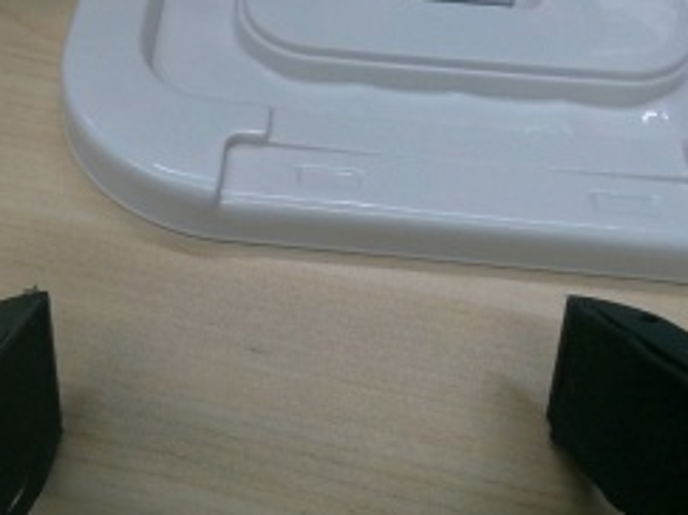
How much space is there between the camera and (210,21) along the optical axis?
13.7 cm

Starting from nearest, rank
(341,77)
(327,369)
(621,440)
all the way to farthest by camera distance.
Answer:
(621,440)
(327,369)
(341,77)

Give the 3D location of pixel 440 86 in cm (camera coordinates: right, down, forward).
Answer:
(1.9, -3.6, 13.4)

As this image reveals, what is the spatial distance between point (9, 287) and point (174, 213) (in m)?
0.034

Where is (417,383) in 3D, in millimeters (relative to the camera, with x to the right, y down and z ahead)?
(12, 22, 108)

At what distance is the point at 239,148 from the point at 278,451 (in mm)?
55

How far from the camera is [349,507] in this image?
0.311 feet

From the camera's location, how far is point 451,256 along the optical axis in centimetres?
11.9

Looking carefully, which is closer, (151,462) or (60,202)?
(151,462)

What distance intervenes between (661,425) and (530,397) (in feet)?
0.119

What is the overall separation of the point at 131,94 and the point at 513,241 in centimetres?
7.6

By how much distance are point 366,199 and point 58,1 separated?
0.099 metres

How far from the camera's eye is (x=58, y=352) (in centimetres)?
10.1

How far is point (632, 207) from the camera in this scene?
12.0 cm

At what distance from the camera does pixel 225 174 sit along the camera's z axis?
0.361ft

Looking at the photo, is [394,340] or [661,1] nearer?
[394,340]

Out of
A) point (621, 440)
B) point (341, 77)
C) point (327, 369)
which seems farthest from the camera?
point (341, 77)

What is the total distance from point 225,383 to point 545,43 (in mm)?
98

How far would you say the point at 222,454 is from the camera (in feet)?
0.315

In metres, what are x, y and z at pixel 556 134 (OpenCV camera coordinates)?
(0.041, -0.024, 0.130)

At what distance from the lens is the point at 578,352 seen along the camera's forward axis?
8.8 cm

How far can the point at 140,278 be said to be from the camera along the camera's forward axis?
11.0 cm
